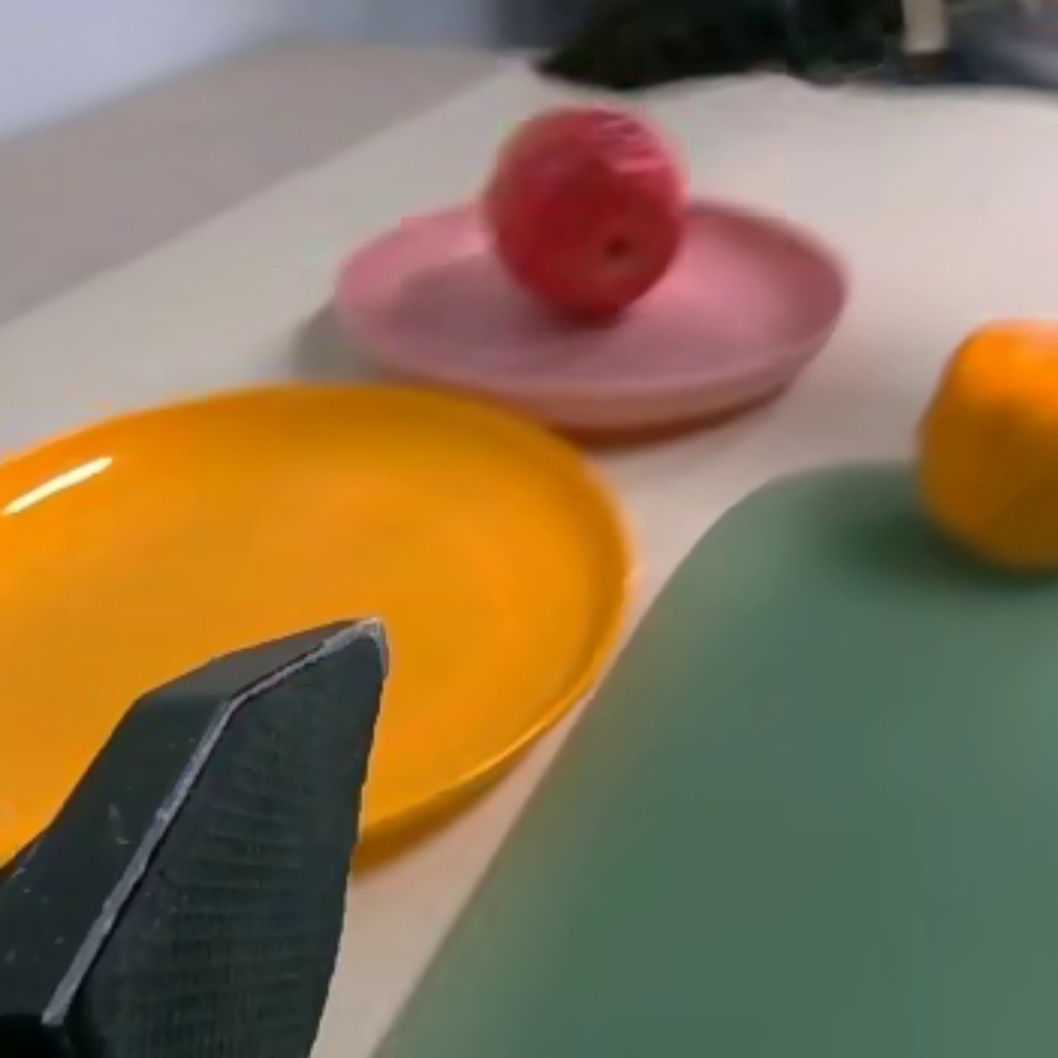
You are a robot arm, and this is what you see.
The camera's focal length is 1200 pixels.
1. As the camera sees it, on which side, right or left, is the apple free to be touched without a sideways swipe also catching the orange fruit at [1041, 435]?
Left
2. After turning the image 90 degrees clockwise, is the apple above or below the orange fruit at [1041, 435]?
Above
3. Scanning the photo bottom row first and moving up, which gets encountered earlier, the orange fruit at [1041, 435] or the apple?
The orange fruit
